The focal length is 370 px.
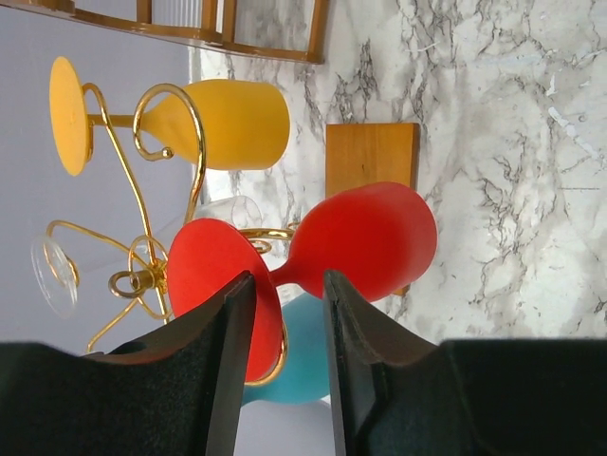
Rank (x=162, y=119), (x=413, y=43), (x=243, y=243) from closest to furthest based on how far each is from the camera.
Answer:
(x=243, y=243), (x=162, y=119), (x=413, y=43)

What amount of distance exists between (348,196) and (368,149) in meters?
0.24

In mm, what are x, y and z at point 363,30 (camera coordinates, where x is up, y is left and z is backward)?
(247, -69, -451)

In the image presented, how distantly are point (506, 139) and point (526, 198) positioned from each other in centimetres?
6.4

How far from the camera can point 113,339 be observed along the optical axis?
0.65m

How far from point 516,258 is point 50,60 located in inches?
25.57

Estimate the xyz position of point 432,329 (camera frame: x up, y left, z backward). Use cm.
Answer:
(-12.4, -16.1, -47.8)

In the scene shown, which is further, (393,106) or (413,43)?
(393,106)

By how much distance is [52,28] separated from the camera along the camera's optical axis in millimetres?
503

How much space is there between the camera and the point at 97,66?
0.56 metres

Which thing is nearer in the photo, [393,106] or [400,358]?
[400,358]

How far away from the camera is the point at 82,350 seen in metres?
0.61

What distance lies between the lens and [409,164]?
0.43 m

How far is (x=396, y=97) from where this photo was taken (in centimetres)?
44.4

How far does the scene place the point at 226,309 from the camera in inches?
4.04

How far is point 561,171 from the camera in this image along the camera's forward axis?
1.181ft

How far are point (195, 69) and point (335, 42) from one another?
0.30 meters

